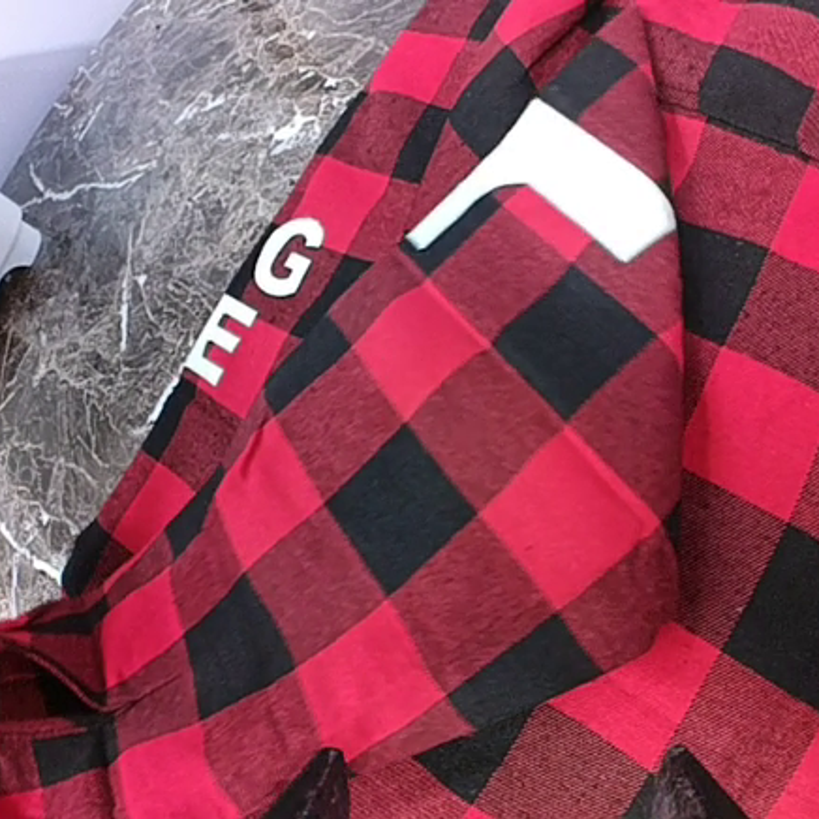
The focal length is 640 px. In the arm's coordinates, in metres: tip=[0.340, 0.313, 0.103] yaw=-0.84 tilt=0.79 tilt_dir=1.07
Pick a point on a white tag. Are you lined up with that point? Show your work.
White tag: pixel (555, 179)
Going straight down, the gripper lands at: (598, 714)
Error right in the picture ~ -0.004 m
Error up in the picture ~ 0.170 m
Picture right, in the arm's axes = (cos(yaw), sin(yaw)) = (cos(-0.84), sin(-0.84)) = (0.667, -0.745)
Picture up, in the arm's axes = (-sin(yaw), cos(yaw)) = (0.745, 0.667)
Move = error right * picture right + error up * picture up = -0.004 * (0.667, -0.745) + 0.170 * (0.745, 0.667) = (0.124, 0.116) m
New position = tip + move = (0.340, 0.313) + (0.124, 0.116) = (0.464, 0.429) m
Length of the move = sqrt(0.124**2 + 0.116**2) = 0.170 m
Lined up (within 0.02 m)? 0.170 >= 0.02, so no
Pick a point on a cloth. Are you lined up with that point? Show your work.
Cloth: pixel (818, 432)
Going straight down, the gripper lands at: (598, 714)
Error right in the picture ~ 0.069 m
Error up in the picture ~ 0.077 m
Picture right, in the arm's axes = (cos(yaw), sin(yaw)) = (cos(-0.84), sin(-0.84)) = (0.667, -0.745)
Picture up, in the arm's axes = (-sin(yaw), cos(yaw)) = (0.745, 0.667)
Move = error right * picture right + error up * picture up = 0.069 * (0.667, -0.745) + 0.077 * (0.745, 0.667) = (0.103, 0.000) m
New position = tip + move = (0.340, 0.313) + (0.103, 0.000) = (0.443, 0.313) m
Length of the move = sqrt(0.103**2 + 0.000**2) = 0.103 m
Lined up (within 0.02 m)? 0.103 >= 0.02, so no
